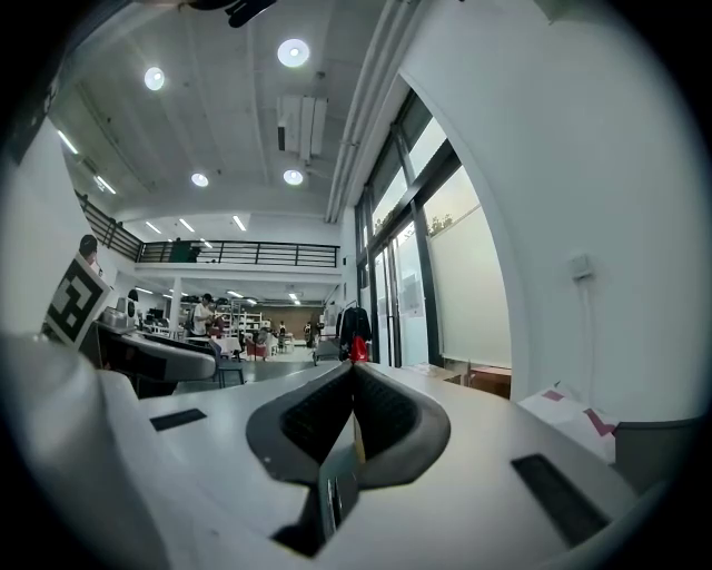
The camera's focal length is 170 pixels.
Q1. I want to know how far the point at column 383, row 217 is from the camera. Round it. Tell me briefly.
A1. Estimated at 2.7m.

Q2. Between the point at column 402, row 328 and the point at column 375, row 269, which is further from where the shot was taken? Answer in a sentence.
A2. That's the point at column 375, row 269.

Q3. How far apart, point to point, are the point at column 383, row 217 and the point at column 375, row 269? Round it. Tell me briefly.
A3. approx 1.0m

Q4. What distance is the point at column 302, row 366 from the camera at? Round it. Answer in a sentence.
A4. I'd estimate 3.8m.

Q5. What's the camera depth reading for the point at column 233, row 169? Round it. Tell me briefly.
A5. Approximately 4.1m.

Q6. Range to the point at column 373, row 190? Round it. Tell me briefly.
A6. Approximately 3.7m.

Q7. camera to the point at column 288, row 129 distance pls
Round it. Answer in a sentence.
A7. That's 2.9m.

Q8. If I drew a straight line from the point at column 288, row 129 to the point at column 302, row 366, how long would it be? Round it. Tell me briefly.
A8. Around 5.6m.

